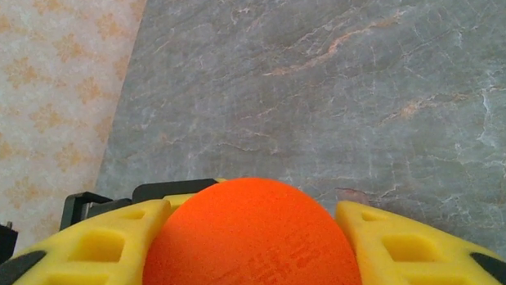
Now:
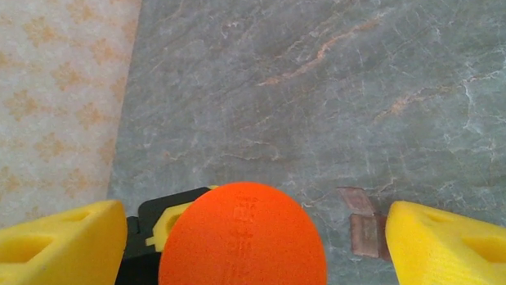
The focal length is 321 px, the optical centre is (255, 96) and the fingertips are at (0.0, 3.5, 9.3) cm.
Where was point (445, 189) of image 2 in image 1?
[451, 201]
